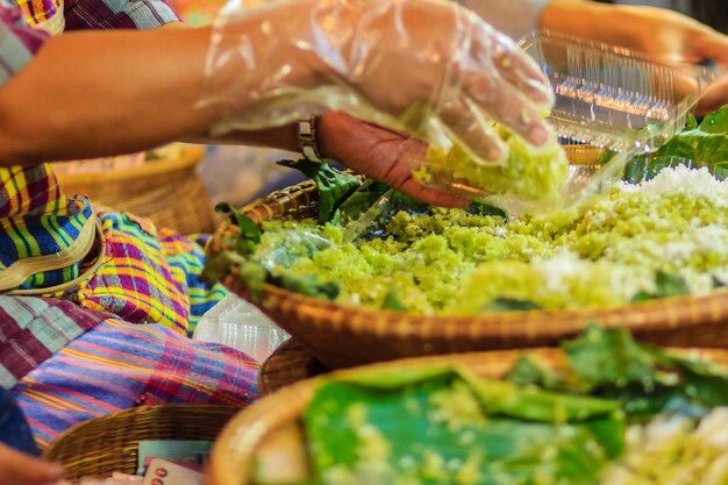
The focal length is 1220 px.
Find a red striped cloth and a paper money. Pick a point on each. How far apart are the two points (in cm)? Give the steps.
Red striped cloth: pixel (129, 376), depth ~ 122.5 cm
Paper money: pixel (172, 451), depth ~ 114.9 cm
Gap across the image ~ 8.4 cm
Depth gap = 122.5 - 114.9 = 7.6 cm
Distance = sqrt(gap across the image**2 + depth gap**2) = sqrt(8.4**2 + 7.6**2) = 11.3 cm
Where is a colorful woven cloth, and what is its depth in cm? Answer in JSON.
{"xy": [148, 276], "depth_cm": 141.8}
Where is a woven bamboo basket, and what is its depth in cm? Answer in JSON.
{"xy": [127, 433], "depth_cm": 114.6}
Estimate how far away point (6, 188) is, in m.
1.191
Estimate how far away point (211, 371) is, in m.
1.280
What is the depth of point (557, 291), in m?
0.948
